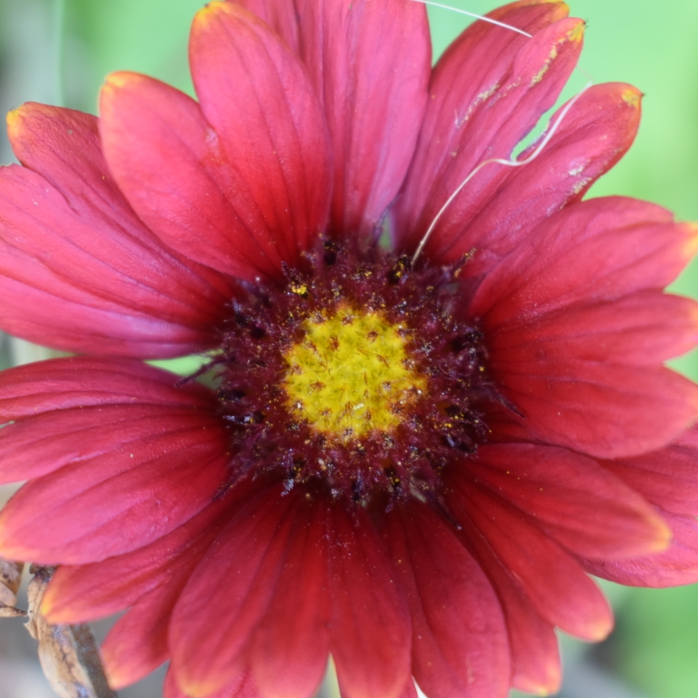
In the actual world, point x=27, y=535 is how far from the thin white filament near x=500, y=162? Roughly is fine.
5 centimetres.
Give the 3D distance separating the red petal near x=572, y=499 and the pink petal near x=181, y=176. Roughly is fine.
4 centimetres.
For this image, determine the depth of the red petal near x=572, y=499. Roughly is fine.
9 centimetres.
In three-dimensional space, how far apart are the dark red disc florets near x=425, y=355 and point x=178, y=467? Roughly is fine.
3 centimetres.
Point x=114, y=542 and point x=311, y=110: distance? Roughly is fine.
4 centimetres.
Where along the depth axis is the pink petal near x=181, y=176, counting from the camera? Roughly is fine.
9 centimetres.
